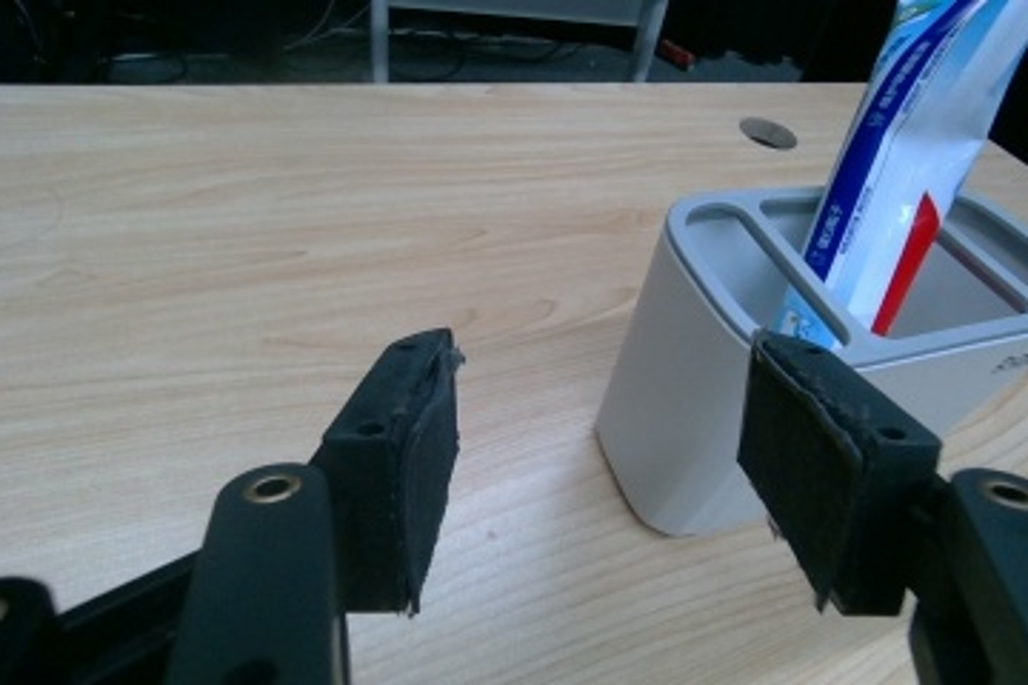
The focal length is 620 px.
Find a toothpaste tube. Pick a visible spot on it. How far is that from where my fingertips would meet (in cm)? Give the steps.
Where the fingertips would meet: at (595, 384), depth ≈ 11.4 cm
Toothpaste tube: at (958, 41), depth ≈ 19.1 cm
Forward = object depth - fingertip depth = 19.1 - 11.4 = 7.7 cm
Right of the fingertips ≈ 11.9 cm
Down from the fingertips ≈ -10.1 cm
Total distance = √(forward² + right² + down²) = √(7.7² + 11.9² + (-10.1)²) = 17.4 cm
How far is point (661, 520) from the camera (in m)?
0.24
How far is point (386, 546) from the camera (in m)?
0.07
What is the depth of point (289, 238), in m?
0.32
